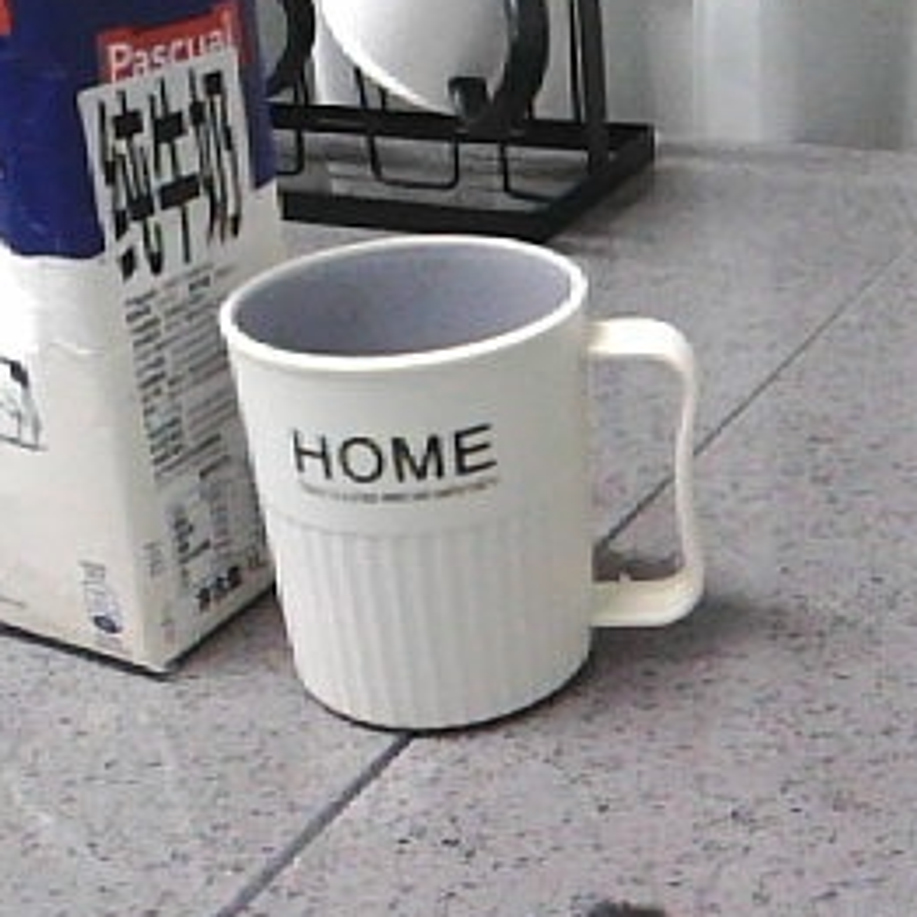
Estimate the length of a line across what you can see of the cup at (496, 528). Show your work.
Real size ≈ 11.5 cm
Edge pixels: (435, 240), (534, 706)
Size in pixels = sqrt((534 - 435)^2 + (706 - 240)^2) = 476 px
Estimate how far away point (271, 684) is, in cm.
42.7
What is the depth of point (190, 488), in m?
0.42
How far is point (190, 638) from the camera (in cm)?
43.8
